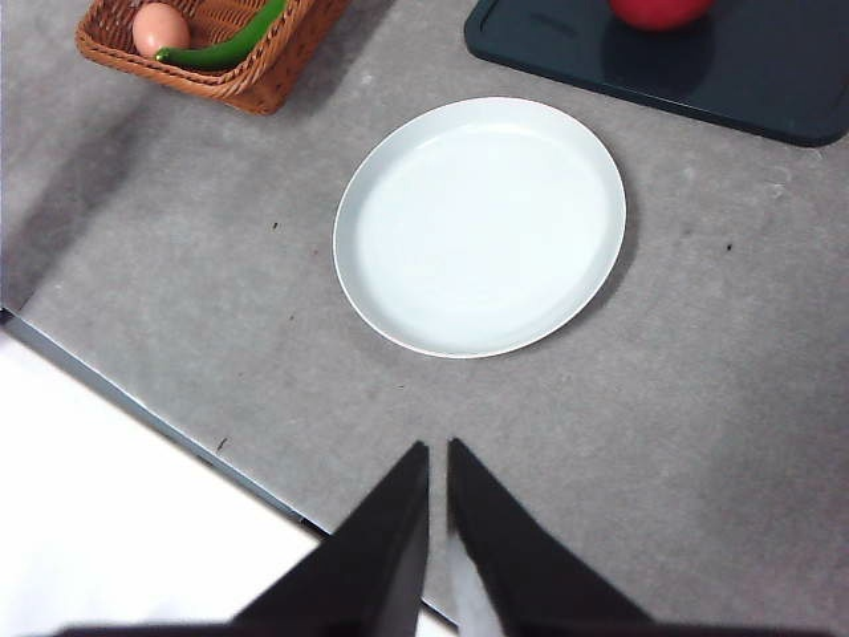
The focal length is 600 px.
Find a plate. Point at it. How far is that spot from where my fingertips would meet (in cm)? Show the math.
Where the fingertips would meet: at (439, 460), depth ~ 12.3 cm
Plate: at (479, 231), depth ~ 38.7 cm
Forward = object depth - fingertip depth = 38.7 - 12.3 = 26.4 cm
Right of the fingertips ~ 2.8 cm
Down from the fingertips ~ -8.5 cm
Distance = sqrt(forward**2 + right**2 + down**2) = sqrt(26.4**2 + 2.8**2 + (-8.5)**2) = 27.9 cm
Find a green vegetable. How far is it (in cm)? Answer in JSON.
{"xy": [222, 56], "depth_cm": 44.9}
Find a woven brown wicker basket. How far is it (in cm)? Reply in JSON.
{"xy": [255, 86], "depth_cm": 43.5}
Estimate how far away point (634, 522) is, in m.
0.31
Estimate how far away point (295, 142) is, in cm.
45.9
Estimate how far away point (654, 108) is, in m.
0.39
